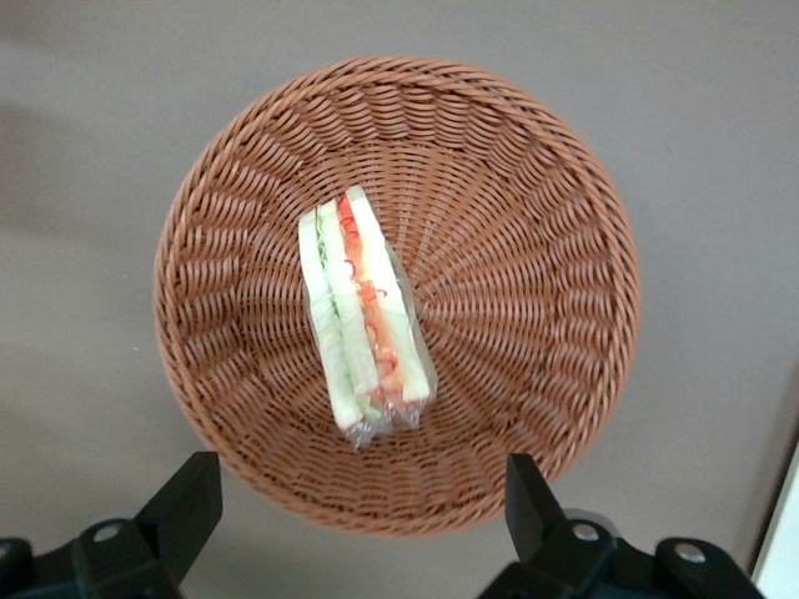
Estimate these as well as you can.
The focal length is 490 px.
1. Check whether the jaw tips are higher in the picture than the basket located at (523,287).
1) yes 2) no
2)
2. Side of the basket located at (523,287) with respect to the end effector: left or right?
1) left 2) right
2)
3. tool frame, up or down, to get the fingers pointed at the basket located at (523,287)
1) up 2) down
1)
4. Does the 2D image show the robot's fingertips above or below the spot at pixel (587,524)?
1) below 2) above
2)
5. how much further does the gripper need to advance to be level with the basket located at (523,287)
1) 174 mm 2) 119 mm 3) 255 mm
1)
